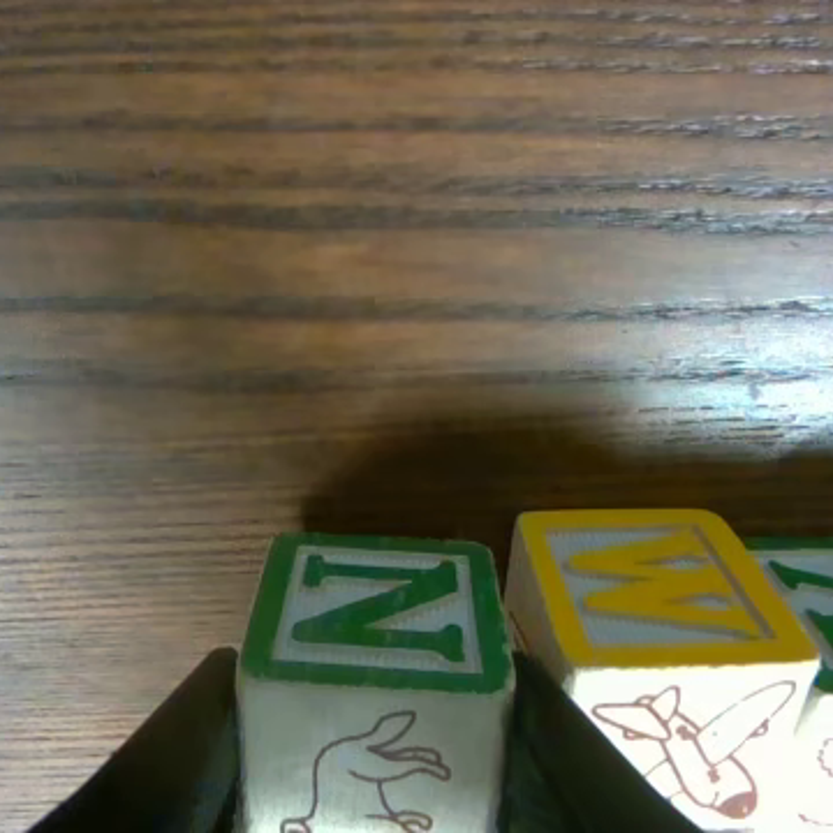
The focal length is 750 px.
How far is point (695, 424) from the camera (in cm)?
10.1
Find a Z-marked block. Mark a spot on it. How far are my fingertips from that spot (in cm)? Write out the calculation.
Where the fingertips would meet: pixel (366, 690), depth: about 9.5 cm
Z-marked block: pixel (378, 662), depth: about 7.8 cm
Ahead = object depth - fingertip depth = 7.8 - 9.5 = -1.7 cm
Right of the fingertips: about 0.1 cm
Down from the fingertips: about -0.9 cm
Total distance = sqrt(ahead^2 + right^2 + down^2) = sqrt((-1.7)^2 + 0.1^2 + (-0.9)^2) = 1.9 cm
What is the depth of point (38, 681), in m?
0.12
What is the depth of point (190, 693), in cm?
7.9
